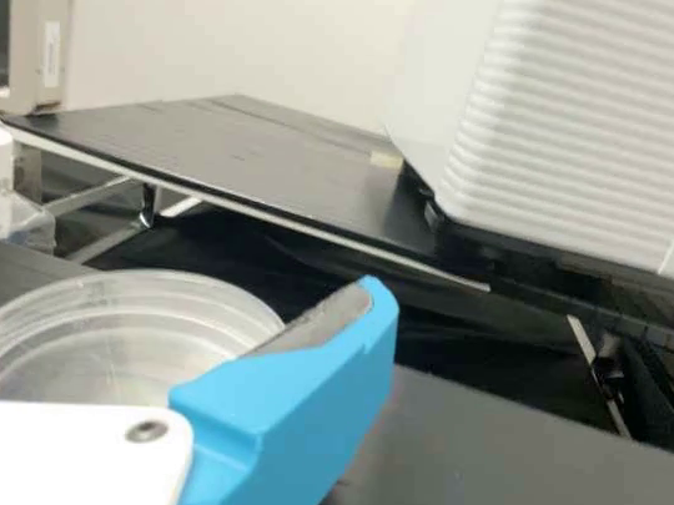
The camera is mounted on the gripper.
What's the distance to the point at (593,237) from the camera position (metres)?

About 0.321 metres.

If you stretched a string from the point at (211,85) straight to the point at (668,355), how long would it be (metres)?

About 0.939 metres.

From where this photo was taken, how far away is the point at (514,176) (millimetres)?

About 310 millimetres.

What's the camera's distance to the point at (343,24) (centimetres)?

About 105.8 centimetres.

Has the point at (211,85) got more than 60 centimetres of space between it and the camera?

Yes.

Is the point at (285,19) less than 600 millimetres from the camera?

No.

